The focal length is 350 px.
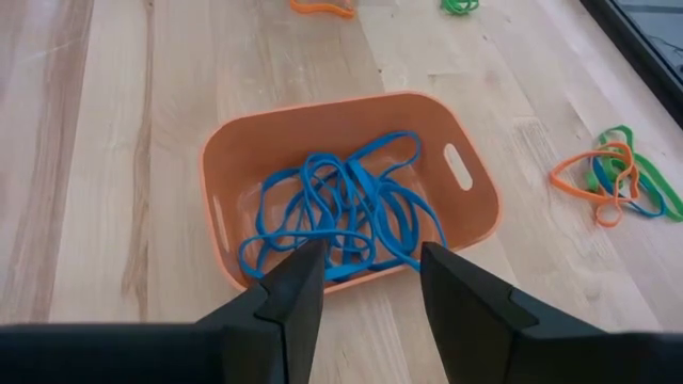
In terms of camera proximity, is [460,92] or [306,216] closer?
[306,216]

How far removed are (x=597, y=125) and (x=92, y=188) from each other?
1.381 feet

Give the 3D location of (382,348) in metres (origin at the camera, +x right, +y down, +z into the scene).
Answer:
(0.023, 0.091, 0.203)

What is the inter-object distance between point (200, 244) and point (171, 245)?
0.017 metres

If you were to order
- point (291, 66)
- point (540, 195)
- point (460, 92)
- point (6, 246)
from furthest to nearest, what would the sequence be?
point (460, 92), point (291, 66), point (540, 195), point (6, 246)

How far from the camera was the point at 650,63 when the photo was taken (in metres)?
0.365

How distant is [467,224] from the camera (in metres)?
0.213

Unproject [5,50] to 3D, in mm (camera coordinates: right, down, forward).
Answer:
(-251, -106, 255)

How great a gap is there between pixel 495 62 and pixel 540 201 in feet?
0.512

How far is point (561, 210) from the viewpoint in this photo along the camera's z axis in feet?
0.895

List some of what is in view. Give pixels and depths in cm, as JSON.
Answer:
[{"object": "orange basket", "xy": [469, 213], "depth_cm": 21.3}]

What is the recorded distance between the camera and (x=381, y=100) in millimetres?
219

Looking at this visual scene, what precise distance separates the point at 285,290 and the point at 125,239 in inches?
7.18

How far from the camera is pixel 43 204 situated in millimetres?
209

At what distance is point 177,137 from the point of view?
246mm

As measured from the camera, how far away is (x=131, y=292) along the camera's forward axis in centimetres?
19.4

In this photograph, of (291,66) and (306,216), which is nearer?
(306,216)

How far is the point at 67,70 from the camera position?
256 mm
